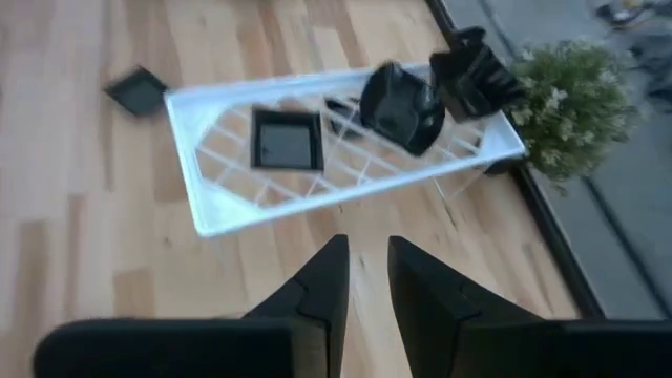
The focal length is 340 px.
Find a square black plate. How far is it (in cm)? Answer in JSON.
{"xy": [286, 130], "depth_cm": 29.5}
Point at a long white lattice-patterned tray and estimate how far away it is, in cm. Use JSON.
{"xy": [475, 147], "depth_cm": 37.5}
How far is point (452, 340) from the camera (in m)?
0.061
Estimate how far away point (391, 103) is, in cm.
32.6
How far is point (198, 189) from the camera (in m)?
0.272
